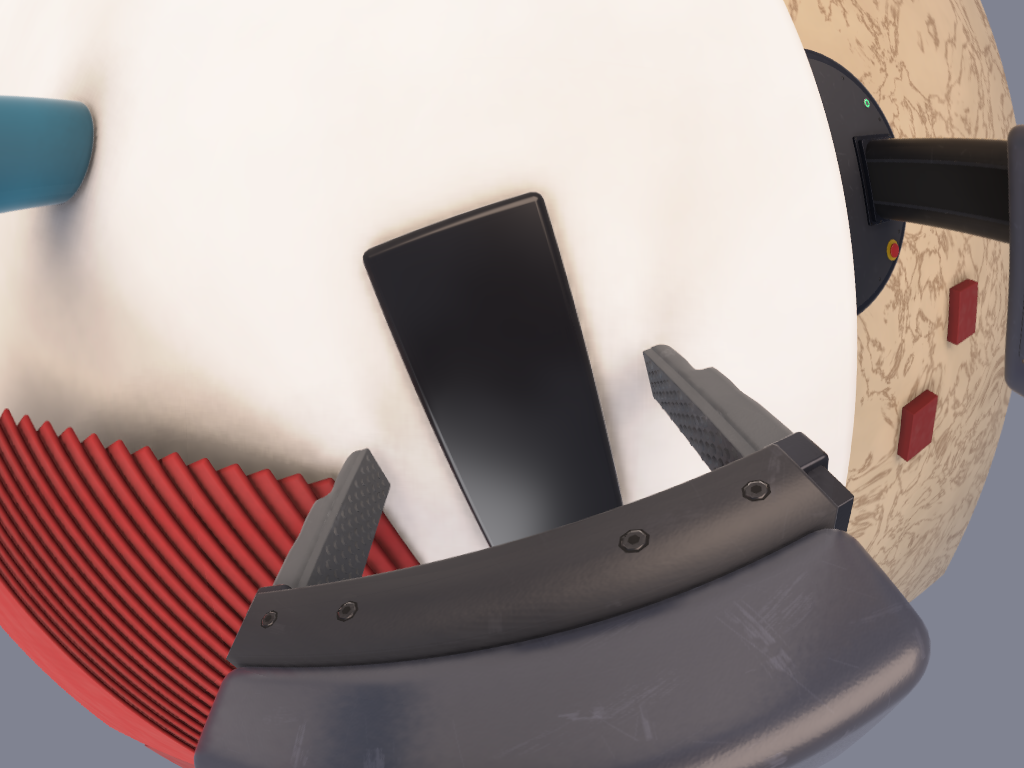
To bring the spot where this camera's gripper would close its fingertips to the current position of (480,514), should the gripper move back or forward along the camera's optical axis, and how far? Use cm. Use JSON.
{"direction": "forward", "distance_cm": 2.5}

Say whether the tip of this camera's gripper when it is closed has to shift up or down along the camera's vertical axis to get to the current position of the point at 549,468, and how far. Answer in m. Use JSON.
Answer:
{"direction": "down", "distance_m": 0.021}

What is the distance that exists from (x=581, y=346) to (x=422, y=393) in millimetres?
62

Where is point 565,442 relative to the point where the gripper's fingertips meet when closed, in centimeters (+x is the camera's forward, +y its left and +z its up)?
(1.2, -2.3, -0.9)

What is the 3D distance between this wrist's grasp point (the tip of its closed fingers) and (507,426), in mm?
8

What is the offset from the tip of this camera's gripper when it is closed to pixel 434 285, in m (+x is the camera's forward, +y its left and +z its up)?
(-0.015, 0.026, 0.049)

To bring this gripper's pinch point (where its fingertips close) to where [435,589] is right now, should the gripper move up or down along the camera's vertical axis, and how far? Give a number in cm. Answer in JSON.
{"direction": "down", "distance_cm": 1.9}

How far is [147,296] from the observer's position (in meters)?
0.140

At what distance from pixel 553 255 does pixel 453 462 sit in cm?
9.1

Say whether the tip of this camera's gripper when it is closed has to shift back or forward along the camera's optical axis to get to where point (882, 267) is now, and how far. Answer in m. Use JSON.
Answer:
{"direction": "forward", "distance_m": 0.473}

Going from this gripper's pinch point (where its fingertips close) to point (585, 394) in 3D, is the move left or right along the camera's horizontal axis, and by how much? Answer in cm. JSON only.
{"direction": "right", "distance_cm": 3.0}

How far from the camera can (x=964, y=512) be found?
1.477m

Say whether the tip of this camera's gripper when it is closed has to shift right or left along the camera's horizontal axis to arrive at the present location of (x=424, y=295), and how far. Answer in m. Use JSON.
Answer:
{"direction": "left", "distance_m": 0.029}

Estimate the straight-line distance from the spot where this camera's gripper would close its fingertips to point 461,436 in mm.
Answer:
22

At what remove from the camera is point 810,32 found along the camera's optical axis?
0.616 meters

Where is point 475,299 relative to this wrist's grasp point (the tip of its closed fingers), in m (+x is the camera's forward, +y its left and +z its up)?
(-0.012, 0.011, 0.044)

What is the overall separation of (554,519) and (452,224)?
133mm

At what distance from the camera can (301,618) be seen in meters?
0.063

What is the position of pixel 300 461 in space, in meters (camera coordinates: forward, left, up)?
(0.176, 0.099, -0.036)

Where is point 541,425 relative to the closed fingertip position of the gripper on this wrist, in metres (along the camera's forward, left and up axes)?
(0.008, -0.013, -0.002)
